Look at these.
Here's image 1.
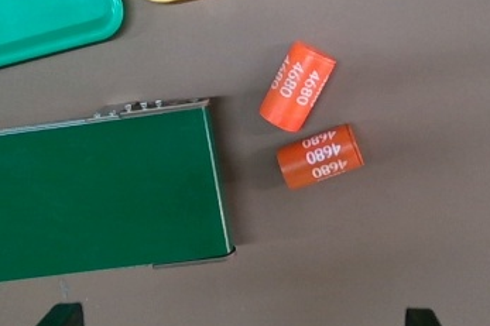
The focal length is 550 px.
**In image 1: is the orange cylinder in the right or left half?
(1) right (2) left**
1

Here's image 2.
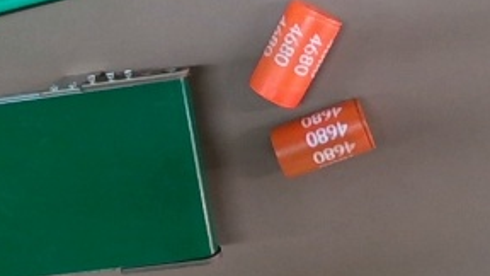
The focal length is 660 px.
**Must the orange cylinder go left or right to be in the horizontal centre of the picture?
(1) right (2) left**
2

